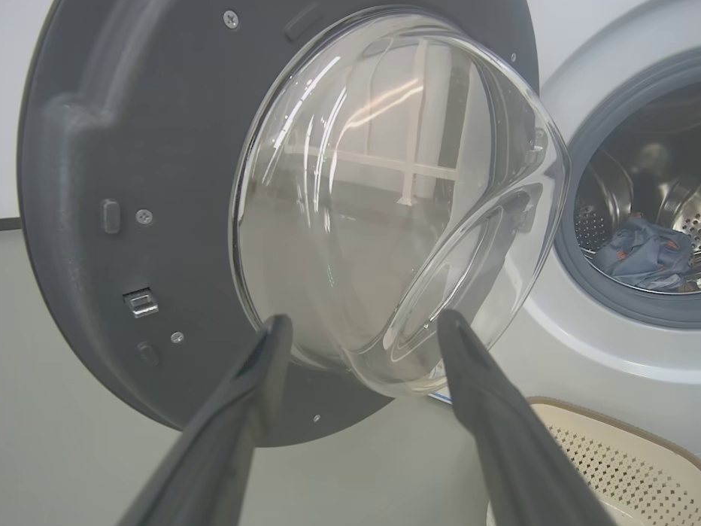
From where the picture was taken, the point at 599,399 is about 509 millimeters away.
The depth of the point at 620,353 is 483 millimeters.
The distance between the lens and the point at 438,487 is 545 millimeters.
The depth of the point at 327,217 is 223 millimeters.
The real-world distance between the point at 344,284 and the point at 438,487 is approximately 467 millimeters.
